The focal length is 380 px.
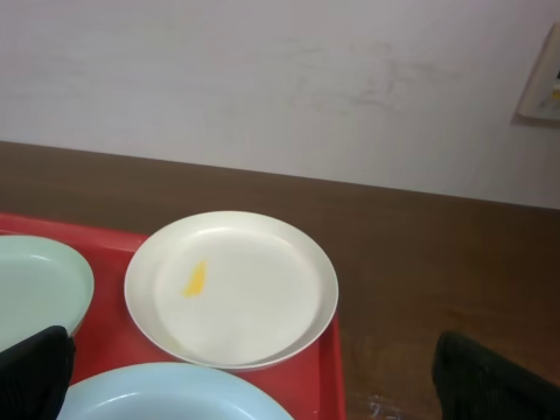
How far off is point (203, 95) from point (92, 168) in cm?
20.5

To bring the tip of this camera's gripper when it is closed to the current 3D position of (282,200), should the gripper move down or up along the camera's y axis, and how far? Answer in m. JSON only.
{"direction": "up", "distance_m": 0.049}

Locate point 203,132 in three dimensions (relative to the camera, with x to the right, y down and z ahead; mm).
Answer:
(-123, -124, 600)

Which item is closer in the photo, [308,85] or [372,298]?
[372,298]

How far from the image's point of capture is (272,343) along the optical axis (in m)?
0.308

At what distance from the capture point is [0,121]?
59.6cm

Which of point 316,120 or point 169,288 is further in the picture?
point 316,120

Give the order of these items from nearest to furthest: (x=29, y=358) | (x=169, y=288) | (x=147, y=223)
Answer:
(x=29, y=358)
(x=169, y=288)
(x=147, y=223)

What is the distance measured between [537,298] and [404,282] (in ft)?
0.474

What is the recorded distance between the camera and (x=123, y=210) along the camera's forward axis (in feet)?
1.533

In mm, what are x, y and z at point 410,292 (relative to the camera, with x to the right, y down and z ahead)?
(133, 85, 402)

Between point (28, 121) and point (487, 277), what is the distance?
70.5cm

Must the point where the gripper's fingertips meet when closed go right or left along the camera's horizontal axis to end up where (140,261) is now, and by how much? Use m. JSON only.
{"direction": "left", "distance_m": 0.121}

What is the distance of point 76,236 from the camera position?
389 mm

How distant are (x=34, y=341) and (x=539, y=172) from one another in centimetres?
71.5

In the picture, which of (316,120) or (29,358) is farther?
(316,120)

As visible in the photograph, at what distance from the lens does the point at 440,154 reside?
24.02 inches

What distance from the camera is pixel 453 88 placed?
0.561 meters

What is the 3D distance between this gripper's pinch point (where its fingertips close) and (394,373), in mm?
254

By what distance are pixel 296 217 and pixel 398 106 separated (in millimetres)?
233

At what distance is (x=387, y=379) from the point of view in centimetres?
30.1

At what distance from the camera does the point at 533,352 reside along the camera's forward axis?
35.1 centimetres

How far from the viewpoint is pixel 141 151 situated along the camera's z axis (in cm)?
61.7

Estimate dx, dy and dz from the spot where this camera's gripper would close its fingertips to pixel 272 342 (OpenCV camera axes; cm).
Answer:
(0.1, 7.4, 21.5)

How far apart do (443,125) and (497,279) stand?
0.250 m

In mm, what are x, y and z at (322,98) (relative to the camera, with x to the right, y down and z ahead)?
(62, -167, 572)

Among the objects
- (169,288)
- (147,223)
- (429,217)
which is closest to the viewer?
(169,288)
